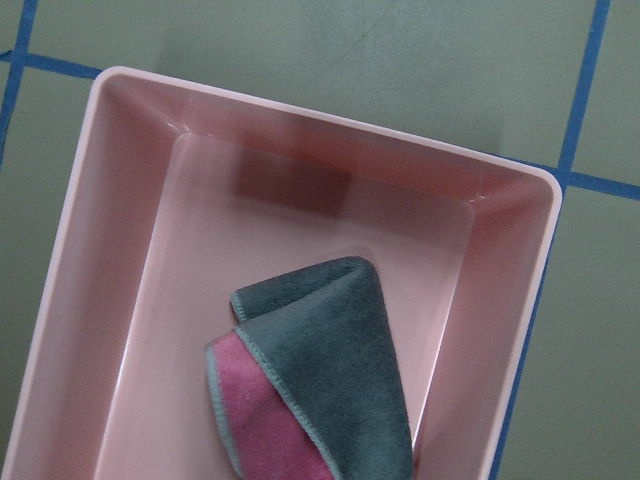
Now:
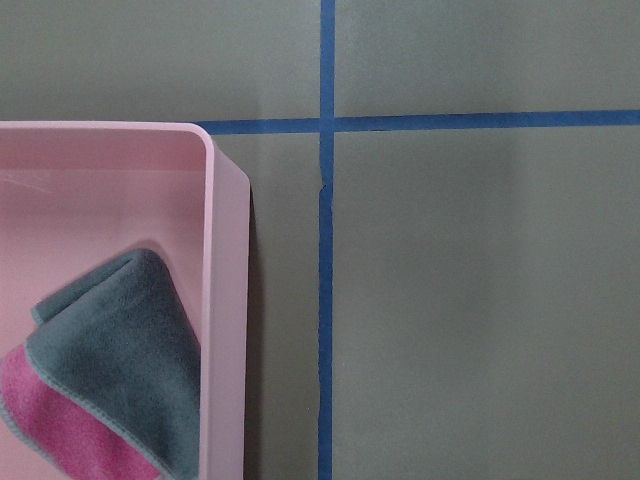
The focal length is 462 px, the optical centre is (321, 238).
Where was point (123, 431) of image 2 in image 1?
[321, 442]
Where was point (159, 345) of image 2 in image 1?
[372, 361]
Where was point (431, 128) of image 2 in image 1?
out of view
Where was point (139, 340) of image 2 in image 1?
[357, 353]
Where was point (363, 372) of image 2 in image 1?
[545, 419]
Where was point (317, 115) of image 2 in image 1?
[554, 165]
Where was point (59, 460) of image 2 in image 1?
[246, 461]
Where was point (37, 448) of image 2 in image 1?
[233, 446]
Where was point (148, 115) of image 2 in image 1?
[388, 124]
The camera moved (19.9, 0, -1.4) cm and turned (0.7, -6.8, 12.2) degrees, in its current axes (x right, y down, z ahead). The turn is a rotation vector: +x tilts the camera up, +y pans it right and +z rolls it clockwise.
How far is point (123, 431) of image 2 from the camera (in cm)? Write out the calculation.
In image 1: (321, 442)
Lens distortion: small
With the camera's turn undone = (321, 442) rotated by (-0.7, 6.8, -12.2) degrees = (421, 441)
Disparity in x = 421 - 123 = 298 px
Pixels from centre = 421 - 321 = 100 px
Depth = (focal length × move right - pixels from centre × move ahead) / disparity = (462 × 19.9 - 100 × (-1.4)) / 298 = (9193.8 - (-140)) / 298 = 9333.8 / 298 = 31.3 cm
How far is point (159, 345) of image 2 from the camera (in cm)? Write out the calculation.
In image 1: (372, 361)
Lens distortion: small
With the camera's turn undone = (372, 361) rotated by (-0.7, 6.8, -12.2) degrees = (455, 350)
Disparity in x = 455 - 159 = 296 px
Pixels from centre = 455 - 321 = 134 px
Depth = (focal length × move right - pixels from centre × move ahead) / disparity = (462 × 19.9 - 134 × (-1.4)) / 296 = (9193.8 - (-187.6)) / 296 = 9381.4 / 296 = 31.7 cm
